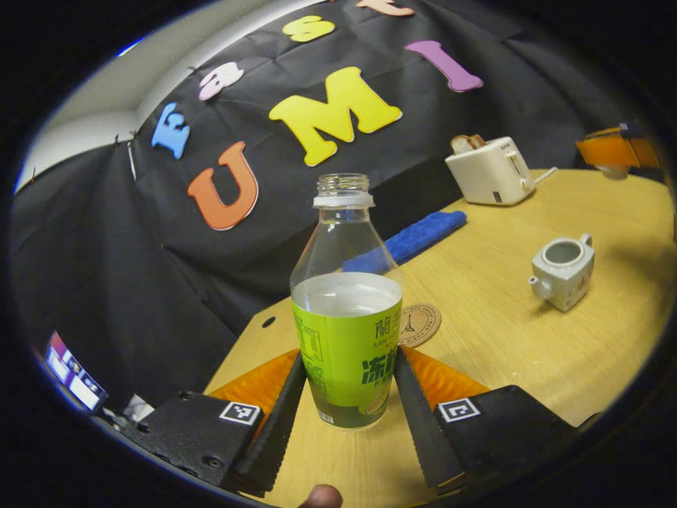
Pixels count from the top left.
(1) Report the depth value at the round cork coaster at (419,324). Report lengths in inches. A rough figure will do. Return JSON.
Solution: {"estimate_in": 10}
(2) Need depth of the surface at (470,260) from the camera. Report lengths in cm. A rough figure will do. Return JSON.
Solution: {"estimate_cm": 33}
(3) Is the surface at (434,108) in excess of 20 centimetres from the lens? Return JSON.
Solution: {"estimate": true}
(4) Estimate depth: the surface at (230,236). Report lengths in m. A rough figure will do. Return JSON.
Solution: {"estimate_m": 0.71}
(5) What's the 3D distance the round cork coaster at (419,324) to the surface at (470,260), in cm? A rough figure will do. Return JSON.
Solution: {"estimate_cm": 16}
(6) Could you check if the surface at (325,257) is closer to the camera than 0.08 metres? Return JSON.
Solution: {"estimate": false}
